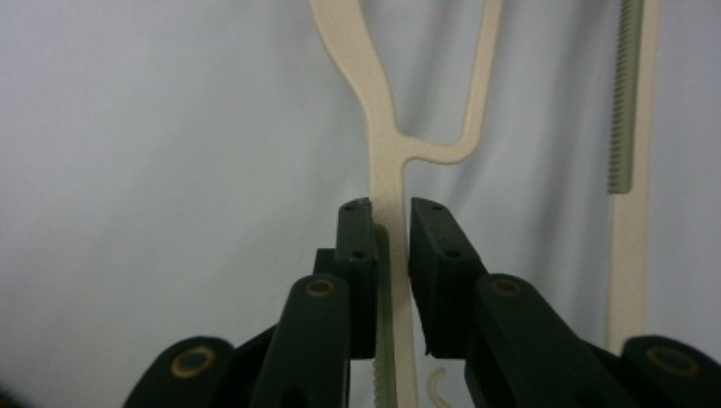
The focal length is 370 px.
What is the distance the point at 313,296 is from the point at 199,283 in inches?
4.18

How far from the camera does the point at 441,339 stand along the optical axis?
0.075 meters

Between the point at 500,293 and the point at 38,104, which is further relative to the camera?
the point at 38,104

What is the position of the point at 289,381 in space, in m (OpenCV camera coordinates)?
(-0.009, 0.023, 0.048)

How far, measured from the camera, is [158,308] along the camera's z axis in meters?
0.151

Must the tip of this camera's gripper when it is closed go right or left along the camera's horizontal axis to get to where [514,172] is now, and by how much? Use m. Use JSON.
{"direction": "right", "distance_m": 0.052}

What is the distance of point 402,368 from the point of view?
93 mm

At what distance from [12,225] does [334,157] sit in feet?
0.466

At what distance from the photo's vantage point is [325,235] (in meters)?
0.150

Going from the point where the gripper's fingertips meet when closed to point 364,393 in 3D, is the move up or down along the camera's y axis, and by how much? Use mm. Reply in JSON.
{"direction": "down", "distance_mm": 57}

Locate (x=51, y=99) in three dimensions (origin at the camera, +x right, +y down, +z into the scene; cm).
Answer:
(-13.6, -4.6, 16.1)

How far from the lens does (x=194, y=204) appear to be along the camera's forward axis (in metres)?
0.154

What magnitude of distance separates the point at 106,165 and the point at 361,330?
0.144 meters

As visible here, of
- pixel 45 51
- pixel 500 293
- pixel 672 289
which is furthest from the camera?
pixel 45 51

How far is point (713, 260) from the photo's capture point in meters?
0.142

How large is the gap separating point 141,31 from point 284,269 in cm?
12.2

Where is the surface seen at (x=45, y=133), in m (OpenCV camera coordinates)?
(-0.138, -0.031, 0.160)

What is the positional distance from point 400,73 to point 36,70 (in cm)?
16.1

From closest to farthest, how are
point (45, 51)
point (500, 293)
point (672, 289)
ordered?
1. point (500, 293)
2. point (672, 289)
3. point (45, 51)

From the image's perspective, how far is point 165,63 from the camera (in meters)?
0.159

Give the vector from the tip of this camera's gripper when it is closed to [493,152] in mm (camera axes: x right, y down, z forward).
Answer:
(44, -28, 35)

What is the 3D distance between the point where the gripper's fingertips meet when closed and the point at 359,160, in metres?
0.046

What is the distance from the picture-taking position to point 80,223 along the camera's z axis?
156 mm

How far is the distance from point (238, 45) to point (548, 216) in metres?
0.147

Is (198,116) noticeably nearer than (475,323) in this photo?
No

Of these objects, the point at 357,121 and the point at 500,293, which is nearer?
the point at 500,293

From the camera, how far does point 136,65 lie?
160 millimetres
